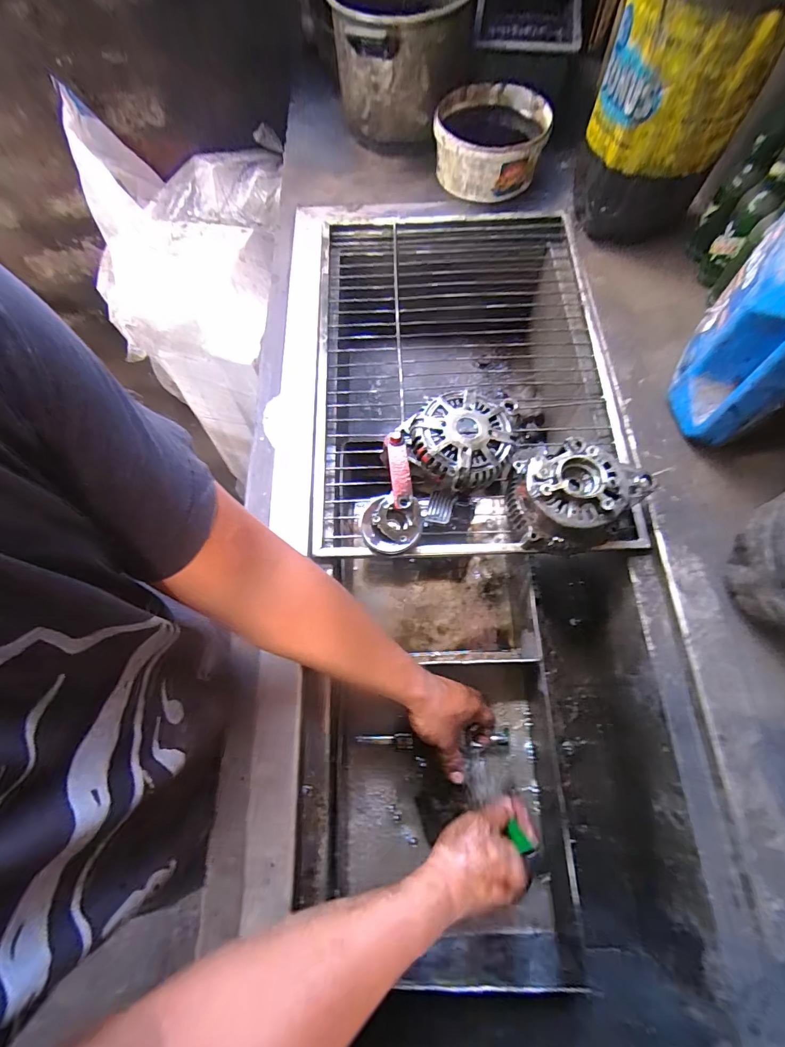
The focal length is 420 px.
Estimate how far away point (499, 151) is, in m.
0.665
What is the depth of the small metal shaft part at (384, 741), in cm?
57.7
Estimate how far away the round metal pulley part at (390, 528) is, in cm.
53.7
